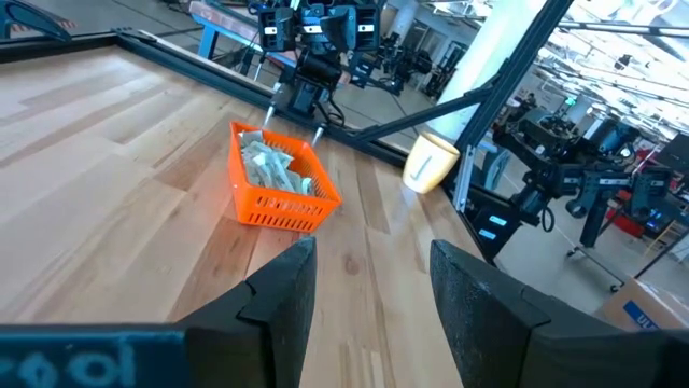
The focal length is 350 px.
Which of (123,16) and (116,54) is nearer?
(116,54)

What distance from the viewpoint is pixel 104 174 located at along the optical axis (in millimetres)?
346

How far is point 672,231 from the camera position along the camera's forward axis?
369.2cm

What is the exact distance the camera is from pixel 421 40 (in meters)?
3.84

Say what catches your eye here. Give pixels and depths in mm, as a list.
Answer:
- cup [431,162]: 670 mm
- orange bin [282,179]: 398 mm

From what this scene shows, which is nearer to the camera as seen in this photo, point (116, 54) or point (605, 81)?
point (116, 54)

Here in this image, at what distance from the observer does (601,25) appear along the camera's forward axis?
3.52 m

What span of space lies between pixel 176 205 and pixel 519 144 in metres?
0.82

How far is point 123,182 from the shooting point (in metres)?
0.35

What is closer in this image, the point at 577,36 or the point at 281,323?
the point at 281,323

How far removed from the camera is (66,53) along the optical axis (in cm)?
52.9

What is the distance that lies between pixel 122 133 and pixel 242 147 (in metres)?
0.14

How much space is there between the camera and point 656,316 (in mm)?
2216

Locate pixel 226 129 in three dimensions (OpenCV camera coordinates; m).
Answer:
(-0.192, -0.109, 0.556)

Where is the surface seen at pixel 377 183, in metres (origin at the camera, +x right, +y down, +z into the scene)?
(0.056, -0.027, 0.650)

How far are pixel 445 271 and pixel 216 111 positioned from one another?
59.1 cm

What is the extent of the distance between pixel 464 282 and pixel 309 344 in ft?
0.77

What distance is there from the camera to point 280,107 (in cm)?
70.2
